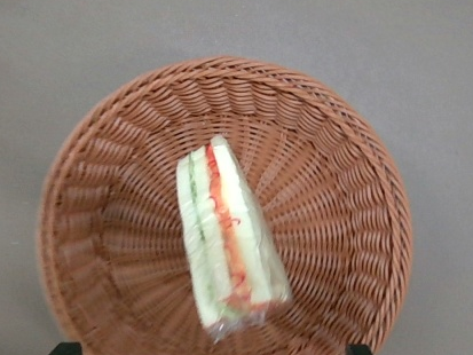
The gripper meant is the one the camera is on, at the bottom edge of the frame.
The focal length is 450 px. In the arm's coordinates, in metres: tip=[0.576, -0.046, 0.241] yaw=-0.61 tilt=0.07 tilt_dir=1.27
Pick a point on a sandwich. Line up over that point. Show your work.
Sandwich: at (226, 230)
Spot straight below the gripper: (234, 273)
Gap right in the picture ≈ -0.007 m
Gap up in the picture ≈ 0.023 m
Picture right, in the arm's axes = (cos(yaw), sin(yaw)) = (cos(-0.61), sin(-0.61)) = (0.820, -0.573)
Picture up, in the arm's axes = (-sin(yaw), cos(yaw)) = (0.573, 0.820)
Move = gap right * picture right + gap up * picture up = -0.007 * (0.820, -0.573) + 0.023 * (0.573, 0.820) = (0.007, 0.023) m
Goal = tip + move = (0.576, -0.046) + (0.007, 0.023) = (0.583, -0.023) m
Distance to move = sqrt(0.007^2 + 0.023^2) = 0.024 m
Lined up before moving (within 0.02 m)? 0.024 >= 0.02, so no
